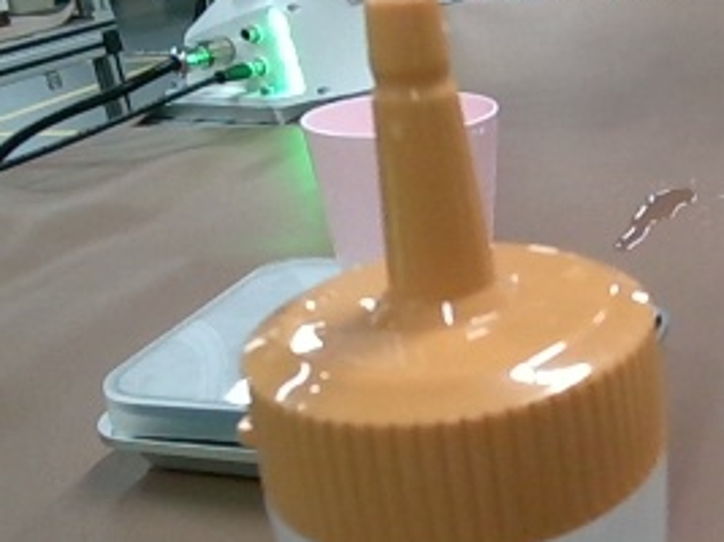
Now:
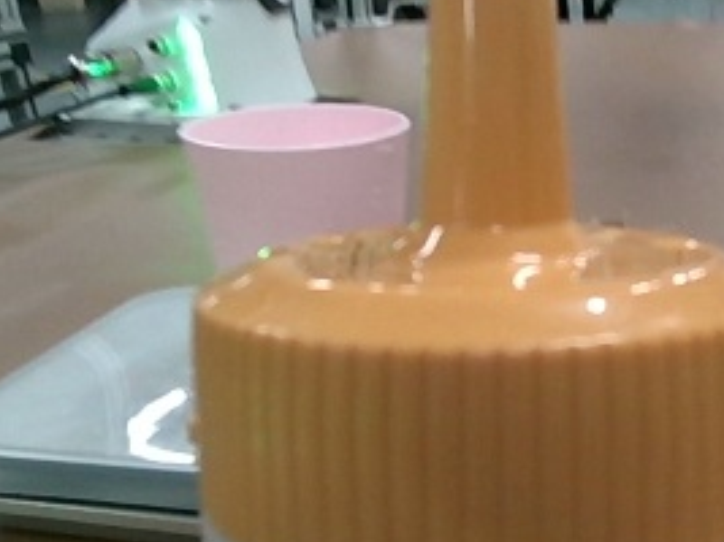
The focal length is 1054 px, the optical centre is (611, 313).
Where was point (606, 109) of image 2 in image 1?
[671, 79]
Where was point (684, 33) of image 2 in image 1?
out of view
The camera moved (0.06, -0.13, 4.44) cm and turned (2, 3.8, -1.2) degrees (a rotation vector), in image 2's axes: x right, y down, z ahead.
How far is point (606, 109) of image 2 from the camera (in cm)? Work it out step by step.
Match in image 1: (671, 79)
Lens distortion: small
Corrected for the turn = (671, 79) rotated by (-2, -3.8, 1.2) degrees = (605, 118)
Disparity in y = 118 - 109 = 9 px, too small to triangulate
Depth by eye: about 95.8 cm
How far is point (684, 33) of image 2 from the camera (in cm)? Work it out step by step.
Match in image 1: out of view, so can't triangulate
Depth by eye: about 139.5 cm
